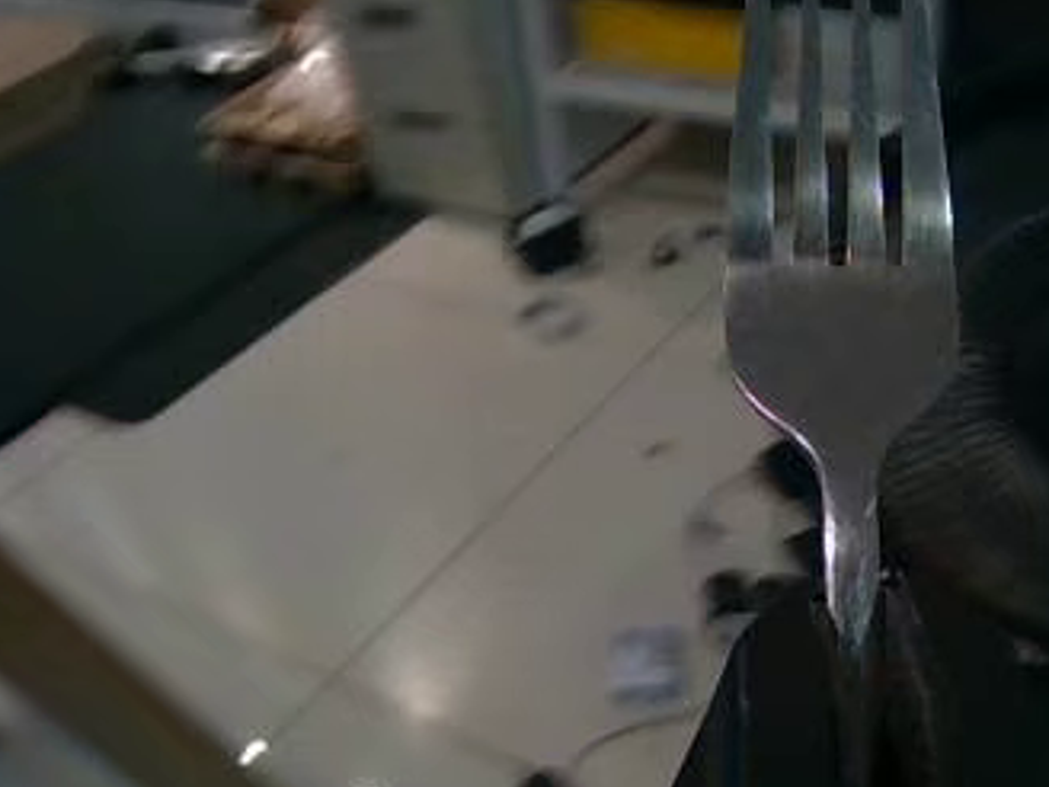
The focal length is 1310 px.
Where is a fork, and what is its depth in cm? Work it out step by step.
Position in the image: (839, 311)
Opposite edges: (723, 307), (953, 293)
Span in pixels = √((953 − 723)² + (307 − 293)²) = 230 px
Physical span ≈ 2.3 cm
Depth = focal length × physical span ÷ span in pixels = 1310 × 2.3 ÷ 230 = 13.1 cm
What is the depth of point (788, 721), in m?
0.085
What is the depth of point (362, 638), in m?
1.167
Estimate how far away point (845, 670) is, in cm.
9.1
